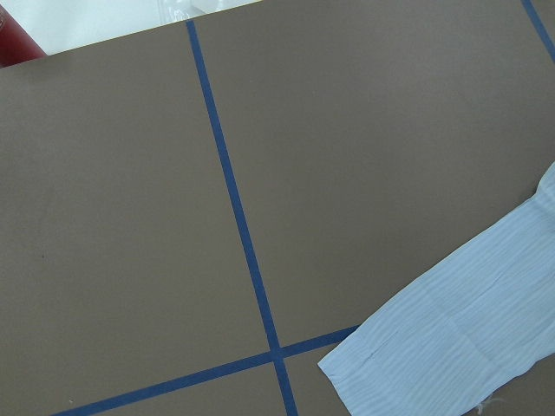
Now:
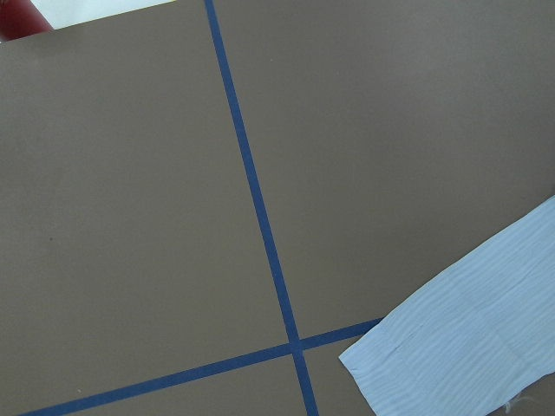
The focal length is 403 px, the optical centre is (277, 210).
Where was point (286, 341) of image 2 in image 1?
[267, 349]
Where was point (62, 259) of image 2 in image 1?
[54, 276]
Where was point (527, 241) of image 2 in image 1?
[496, 248]
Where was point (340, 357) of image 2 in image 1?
[319, 364]
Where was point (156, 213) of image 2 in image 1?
[143, 230]
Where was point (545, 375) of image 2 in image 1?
[515, 377]
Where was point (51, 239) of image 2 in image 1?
[43, 257]
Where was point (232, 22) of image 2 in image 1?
[213, 45]
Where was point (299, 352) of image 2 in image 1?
[280, 359]
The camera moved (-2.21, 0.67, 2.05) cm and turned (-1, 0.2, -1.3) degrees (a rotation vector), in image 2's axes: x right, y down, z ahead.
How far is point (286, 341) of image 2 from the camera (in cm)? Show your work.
Match in image 1: (267, 349)
Lens distortion: small
With the camera's turn undone = (267, 349) rotated by (1, -0.2, 1.3) degrees = (263, 341)
Disparity in x = 263 − 286 = -23 px
Pixels from centre = 263 − 277 = -14 px
Depth = (focal length × move right − pixels from centre × move ahead) / disparity = (403 × (-2.21) − (-14) × 2.05) / (-23) = (-890.63 − (-28.7)) / (-23) = -861.93 / (-23) = 37.5 cm
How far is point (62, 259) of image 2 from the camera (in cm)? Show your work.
Match in image 1: (54, 276)
Lens distortion: small
With the camera's turn undone = (54, 276) rotated by (1, -0.2, 1.3) degrees = (51, 264)
Disparity in x = 51 − 62 = -11 px
Pixels from centre = 51 − 277 = -226 px
Depth = (focal length × move right − pixels from centre × move ahead) / disparity = (403 × (-2.21) − (-226) × 2.05) / (-11) = (-890.63 − (-463.3)) / (-11) = -427.33 / (-11) = 38.8 cm
